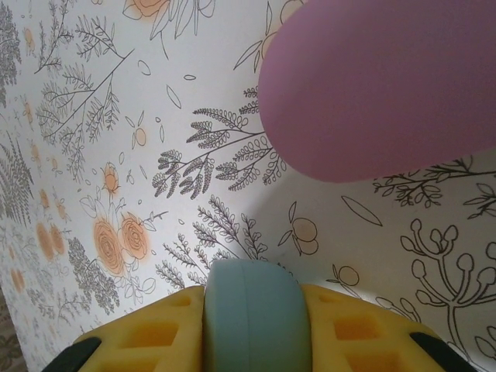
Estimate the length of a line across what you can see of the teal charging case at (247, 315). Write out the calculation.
Actual size ≈ 2.5 cm
Opposite edges: (204, 315), (307, 315)
Size in the image = 307 − 204 = 103 px
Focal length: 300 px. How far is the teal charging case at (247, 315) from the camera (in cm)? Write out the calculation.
Distance = focal length × actual size ÷ size in the image = 300 × 2.5 ÷ 103 = 7.3 cm
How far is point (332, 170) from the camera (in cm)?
6.8
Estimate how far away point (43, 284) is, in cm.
34.9
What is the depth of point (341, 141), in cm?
6.4
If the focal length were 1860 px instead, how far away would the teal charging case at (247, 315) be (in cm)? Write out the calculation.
Distance = focal length × actual size ÷ size in the image = 1860 × 2.5 ÷ 103 = 45.1 cm
